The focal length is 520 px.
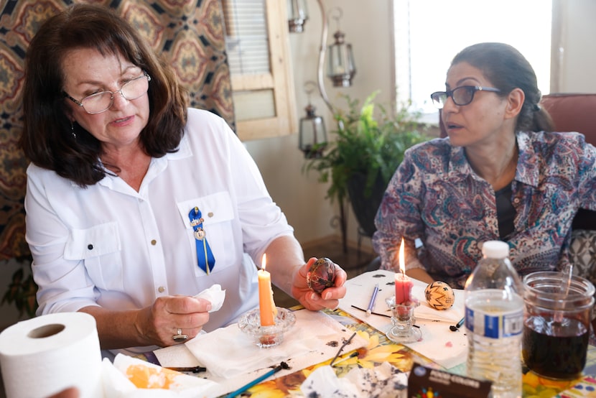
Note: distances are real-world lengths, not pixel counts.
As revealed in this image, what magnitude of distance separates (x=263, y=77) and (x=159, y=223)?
161cm

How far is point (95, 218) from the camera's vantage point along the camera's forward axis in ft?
4.70

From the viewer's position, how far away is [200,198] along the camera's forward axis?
152cm

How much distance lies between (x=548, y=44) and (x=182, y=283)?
6.45 feet

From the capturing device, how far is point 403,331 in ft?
3.35

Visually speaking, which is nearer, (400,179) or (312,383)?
(312,383)

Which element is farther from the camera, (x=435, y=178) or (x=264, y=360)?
(x=435, y=178)

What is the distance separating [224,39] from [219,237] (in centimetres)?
126

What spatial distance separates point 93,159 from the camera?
146 cm

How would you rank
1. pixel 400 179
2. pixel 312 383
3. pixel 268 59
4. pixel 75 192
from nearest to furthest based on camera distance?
pixel 312 383 < pixel 75 192 < pixel 400 179 < pixel 268 59

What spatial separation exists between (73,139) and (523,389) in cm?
128

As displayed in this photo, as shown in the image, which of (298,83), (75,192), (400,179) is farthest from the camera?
(298,83)

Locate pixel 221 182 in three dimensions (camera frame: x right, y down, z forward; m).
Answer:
(-0.23, -0.05, 1.54)

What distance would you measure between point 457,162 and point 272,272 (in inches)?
27.8

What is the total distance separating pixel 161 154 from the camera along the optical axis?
1.51m

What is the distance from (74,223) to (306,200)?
249 centimetres

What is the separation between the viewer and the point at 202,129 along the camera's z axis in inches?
62.5

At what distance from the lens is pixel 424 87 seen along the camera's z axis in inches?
123

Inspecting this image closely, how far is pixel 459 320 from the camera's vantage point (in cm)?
106

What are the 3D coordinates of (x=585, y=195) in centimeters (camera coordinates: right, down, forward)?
(88, -1, 160)

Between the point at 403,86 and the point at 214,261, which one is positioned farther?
the point at 403,86

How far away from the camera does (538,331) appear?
875 millimetres

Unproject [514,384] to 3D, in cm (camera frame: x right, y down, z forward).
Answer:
(33, 28, 80)
